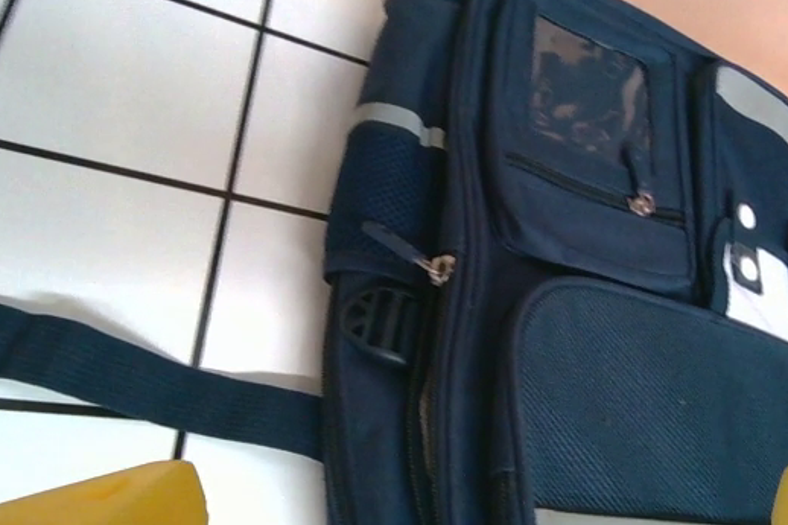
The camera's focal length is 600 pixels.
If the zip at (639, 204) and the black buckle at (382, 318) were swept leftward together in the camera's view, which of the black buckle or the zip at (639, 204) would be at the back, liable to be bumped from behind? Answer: The zip
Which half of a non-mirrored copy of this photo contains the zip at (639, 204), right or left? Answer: Right
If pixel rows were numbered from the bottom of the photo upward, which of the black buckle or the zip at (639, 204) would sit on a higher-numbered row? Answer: The zip
